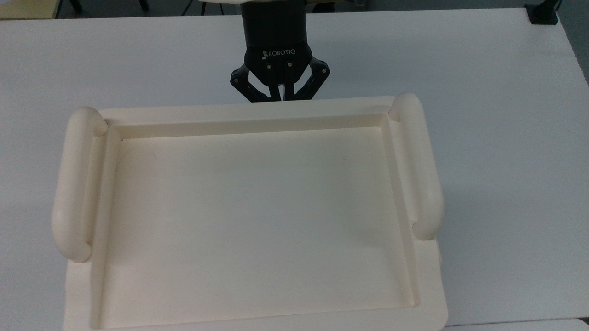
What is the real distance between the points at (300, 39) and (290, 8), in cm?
3.8
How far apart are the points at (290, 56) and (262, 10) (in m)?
0.069
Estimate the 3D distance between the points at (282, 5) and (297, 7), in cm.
1.8
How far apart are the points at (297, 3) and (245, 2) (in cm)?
7.0
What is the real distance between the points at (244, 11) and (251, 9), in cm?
1.6
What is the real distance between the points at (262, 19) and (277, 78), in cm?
8.1
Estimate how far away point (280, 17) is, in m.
0.450
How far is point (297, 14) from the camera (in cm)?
45.9
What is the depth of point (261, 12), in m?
0.447
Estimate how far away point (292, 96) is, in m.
0.523
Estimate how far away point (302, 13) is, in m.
0.465
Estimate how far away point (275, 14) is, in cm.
44.7
